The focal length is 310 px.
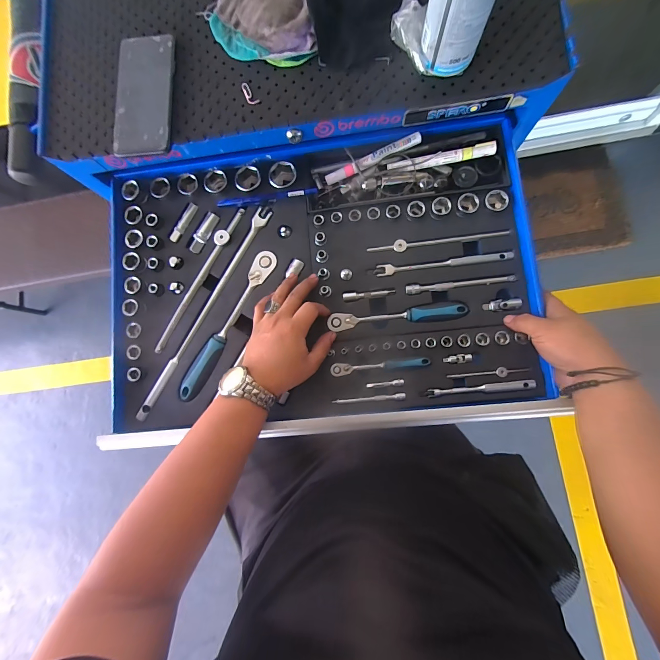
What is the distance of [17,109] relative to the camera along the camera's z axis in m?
0.465

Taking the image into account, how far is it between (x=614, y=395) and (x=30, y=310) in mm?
2066

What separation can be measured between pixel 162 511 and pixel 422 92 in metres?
0.544

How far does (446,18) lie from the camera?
314 mm

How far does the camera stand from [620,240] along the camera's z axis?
1.217m

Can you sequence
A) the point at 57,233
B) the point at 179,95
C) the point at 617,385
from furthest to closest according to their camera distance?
the point at 57,233 → the point at 179,95 → the point at 617,385

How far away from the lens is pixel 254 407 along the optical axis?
359mm

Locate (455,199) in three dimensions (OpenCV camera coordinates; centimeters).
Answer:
(17.2, -17.9, 42.4)

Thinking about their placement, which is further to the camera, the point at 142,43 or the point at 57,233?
the point at 57,233

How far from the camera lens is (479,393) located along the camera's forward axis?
15.90 inches

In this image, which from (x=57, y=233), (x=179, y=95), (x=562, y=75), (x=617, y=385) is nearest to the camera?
(x=617, y=385)

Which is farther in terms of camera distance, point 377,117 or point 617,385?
point 377,117

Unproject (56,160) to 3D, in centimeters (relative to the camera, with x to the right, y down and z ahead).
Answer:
(-36.4, -22.5, 41.0)

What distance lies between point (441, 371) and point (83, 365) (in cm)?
167.3

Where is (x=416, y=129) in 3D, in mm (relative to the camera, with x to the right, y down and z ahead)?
(121, -279, 429)

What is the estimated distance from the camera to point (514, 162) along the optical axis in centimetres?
41.9

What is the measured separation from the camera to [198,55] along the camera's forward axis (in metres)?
0.407

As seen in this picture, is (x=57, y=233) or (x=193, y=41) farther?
(x=57, y=233)

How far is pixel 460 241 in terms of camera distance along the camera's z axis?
0.431 meters

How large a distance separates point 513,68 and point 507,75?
0.011 metres

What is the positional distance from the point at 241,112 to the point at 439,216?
0.294 meters

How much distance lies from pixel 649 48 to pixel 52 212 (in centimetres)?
238.1

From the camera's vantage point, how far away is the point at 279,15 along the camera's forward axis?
1.236 feet
